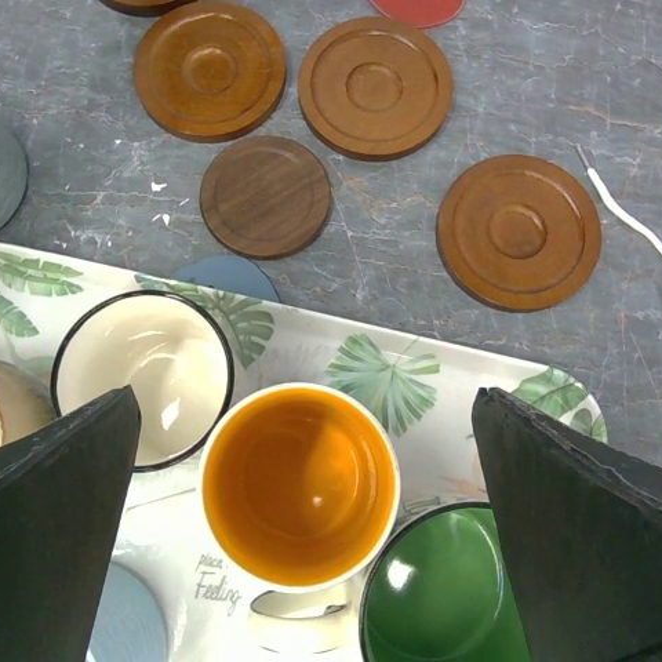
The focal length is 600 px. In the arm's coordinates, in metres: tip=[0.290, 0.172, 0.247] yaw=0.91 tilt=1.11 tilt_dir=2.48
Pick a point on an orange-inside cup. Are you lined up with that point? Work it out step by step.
Orange-inside cup: pixel (298, 475)
Spot straight below the gripper: (310, 441)
Error right in the picture: about -0.007 m
Error up in the picture: about -0.021 m
Picture right, in the arm's axes = (cos(yaw), sin(yaw)) = (cos(0.91), sin(0.91)) = (0.614, 0.790)
Picture up, in the arm's axes = (-sin(yaw), cos(yaw)) = (-0.790, 0.614)
Move = error right * picture right + error up * picture up = -0.007 * (0.614, 0.790) + (-0.021) * (-0.790, 0.614) = (0.012, -0.018) m
Target = tip + move = (0.290, 0.172) + (0.012, -0.018) = (0.302, 0.154) m
Length of the move = sqrt(0.012^2 + (-0.018)^2) = 0.022 m
Lined up (within 0.02 m)? 0.022 >= 0.02, so no
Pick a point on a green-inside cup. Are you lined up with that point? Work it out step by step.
Green-inside cup: pixel (440, 617)
Spot straight below the gripper: (310, 441)
Error right in the picture: about 0.076 m
Error up in the picture: about -0.101 m
Picture right, in the arm's axes = (cos(yaw), sin(yaw)) = (cos(0.91), sin(0.91)) = (0.614, 0.790)
Picture up, in the arm's axes = (-sin(yaw), cos(yaw)) = (-0.790, 0.614)
Move = error right * picture right + error up * picture up = 0.076 * (0.614, 0.790) + (-0.101) * (-0.790, 0.614) = (0.126, -0.002) m
Target = tip + move = (0.290, 0.172) + (0.126, -0.002) = (0.416, 0.170) m
Length of the move = sqrt(0.126^2 + (-0.002)^2) = 0.126 m
Lined up (within 0.02 m)? 0.126 >= 0.02, so no
